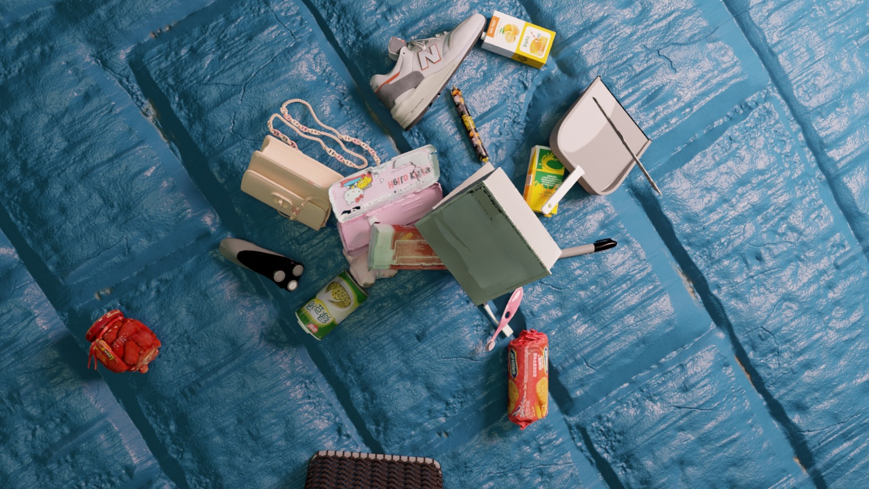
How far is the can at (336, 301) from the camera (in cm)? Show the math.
Edge pixels: (303, 329), (357, 283)
Physical size ~ 12.6 cm
Apparent size = sqrt((357 - 303)**2 + (329 - 283)**2) = 71 px
Focal length ~ 620 px
Distance from the camera = focal length * physical size / apparent size = 620 * 12.6 / 71 = 110.0 cm
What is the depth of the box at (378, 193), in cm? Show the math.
Edge pixels: (336, 222), (439, 177)
Physical size ~ 19.3 cm
Apparent size = sqrt((439 - 336)**2 + (222 - 177)**2) = 112 px
Distance from the camera = focal length * physical size / apparent size = 620 * 19.3 / 112 = 106.8 cm
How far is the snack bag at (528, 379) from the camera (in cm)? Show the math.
Edge pixels: (524, 329), (524, 429)
Physical size ~ 18.0 cm
Apparent size = 429 - 329 = 100 px
Distance from the camera = focal length * physical size / apparent size = 620 * 18.0 / 100 = 111.6 cm
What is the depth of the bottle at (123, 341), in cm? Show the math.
Edge pixels: (86, 339), (158, 339)
Physical size ~ 12.5 cm
Apparent size = 158 - 86 = 72 px
Distance from the camera = focal length * physical size / apparent size = 620 * 12.5 / 72 = 107.6 cm
